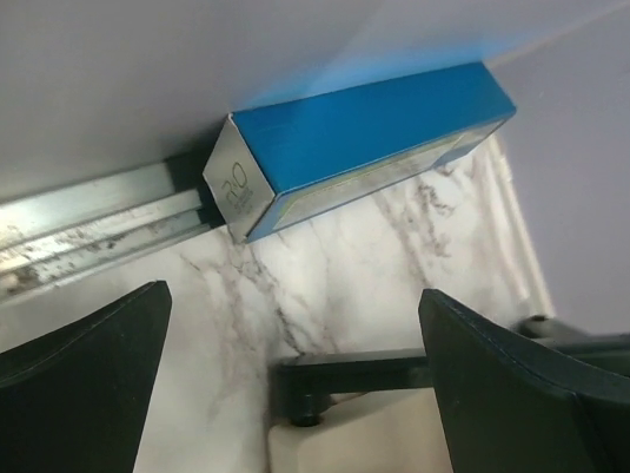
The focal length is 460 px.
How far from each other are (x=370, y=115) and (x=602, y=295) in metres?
0.262

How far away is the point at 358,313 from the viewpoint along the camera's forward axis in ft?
0.841

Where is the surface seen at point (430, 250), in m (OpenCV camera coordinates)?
(0.074, 0.009, 0.297)

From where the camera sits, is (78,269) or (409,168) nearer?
(78,269)

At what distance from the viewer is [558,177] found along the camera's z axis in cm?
35.6

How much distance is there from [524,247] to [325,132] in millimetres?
247

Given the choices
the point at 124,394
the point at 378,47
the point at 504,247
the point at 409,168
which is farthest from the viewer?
the point at 504,247

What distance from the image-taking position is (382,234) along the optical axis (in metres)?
0.273

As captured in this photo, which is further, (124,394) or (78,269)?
(78,269)

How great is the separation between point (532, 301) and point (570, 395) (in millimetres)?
330

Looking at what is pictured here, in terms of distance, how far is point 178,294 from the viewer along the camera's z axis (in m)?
0.199

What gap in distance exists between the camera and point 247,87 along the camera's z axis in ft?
0.548

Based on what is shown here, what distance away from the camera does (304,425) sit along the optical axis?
0.205m

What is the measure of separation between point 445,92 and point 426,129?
1.44 inches

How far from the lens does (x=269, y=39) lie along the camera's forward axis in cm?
13.4

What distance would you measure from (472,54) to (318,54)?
0.141 metres

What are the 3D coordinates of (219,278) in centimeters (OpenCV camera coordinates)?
(-4.4, 1.9, 21.0)

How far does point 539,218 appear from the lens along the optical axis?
1.233ft

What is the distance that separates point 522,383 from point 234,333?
155 millimetres

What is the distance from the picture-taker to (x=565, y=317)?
384mm

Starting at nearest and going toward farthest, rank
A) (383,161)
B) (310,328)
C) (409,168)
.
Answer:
1. (383,161)
2. (310,328)
3. (409,168)

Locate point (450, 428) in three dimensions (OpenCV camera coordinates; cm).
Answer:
(3.5, 5.0, 12.0)

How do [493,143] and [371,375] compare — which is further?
[493,143]
